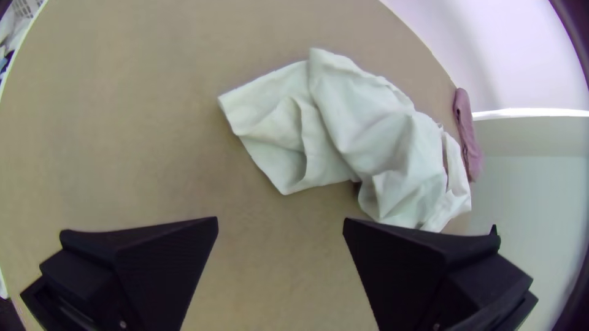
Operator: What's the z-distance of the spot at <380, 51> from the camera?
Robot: Approximately 28.8 centimetres
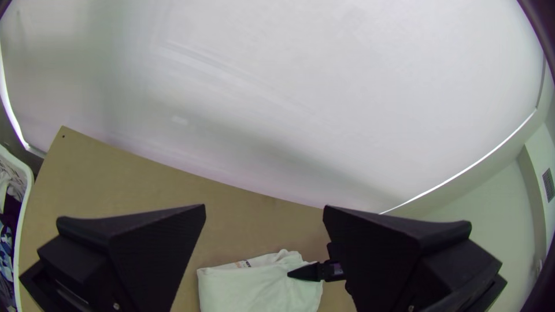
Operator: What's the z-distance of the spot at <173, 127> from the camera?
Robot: Approximately 39.8 centimetres
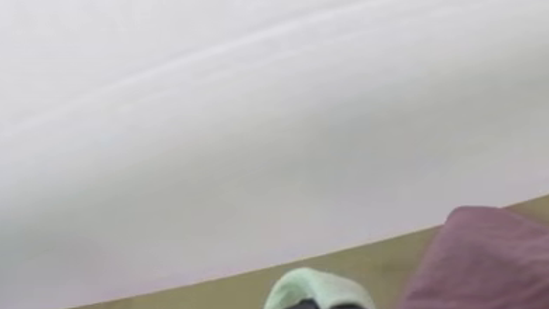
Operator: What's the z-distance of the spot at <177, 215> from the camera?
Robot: Approximately 52.4 centimetres
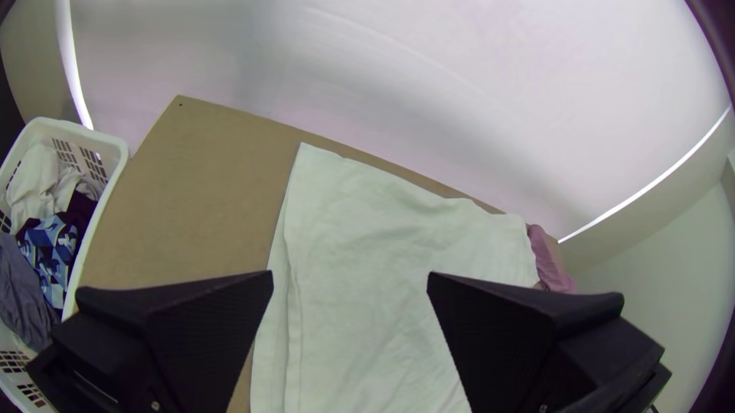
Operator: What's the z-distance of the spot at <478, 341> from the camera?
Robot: Approximately 6.8 centimetres
